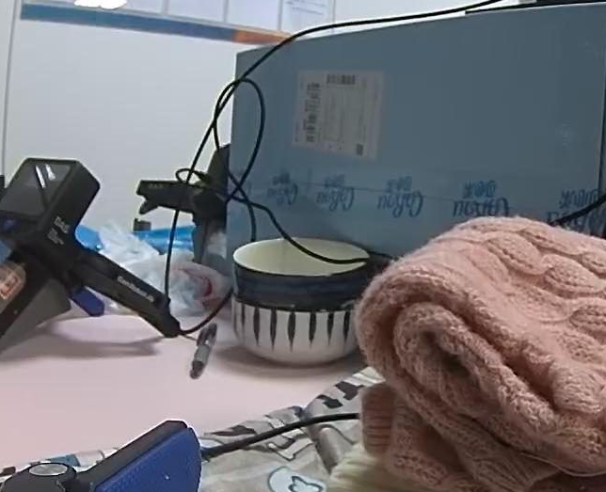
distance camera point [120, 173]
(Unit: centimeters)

Roughly 213.8cm.

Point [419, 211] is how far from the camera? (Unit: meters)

Roughly 0.540m.

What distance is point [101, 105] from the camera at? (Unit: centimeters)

Roughly 206.9cm.

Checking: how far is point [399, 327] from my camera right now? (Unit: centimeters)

Roughly 24.2cm.

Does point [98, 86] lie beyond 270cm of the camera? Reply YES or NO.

NO.

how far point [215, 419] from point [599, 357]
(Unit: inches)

Roughly 10.3in.

